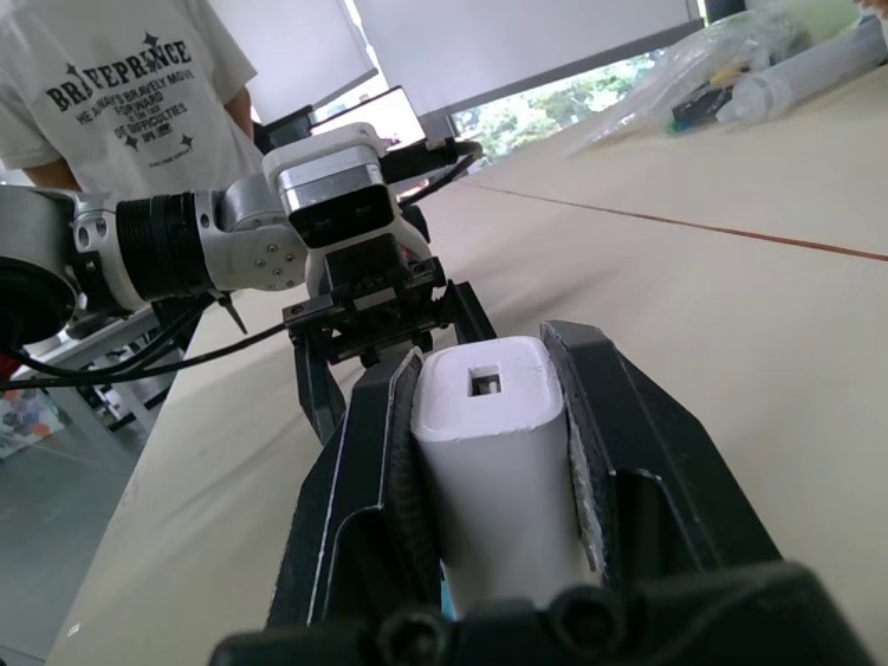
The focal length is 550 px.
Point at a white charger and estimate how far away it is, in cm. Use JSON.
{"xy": [493, 472], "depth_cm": 7.2}
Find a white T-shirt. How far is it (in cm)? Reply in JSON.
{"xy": [126, 82], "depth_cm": 104.3}
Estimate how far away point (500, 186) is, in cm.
59.9
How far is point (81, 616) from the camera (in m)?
0.243
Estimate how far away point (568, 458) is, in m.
0.076
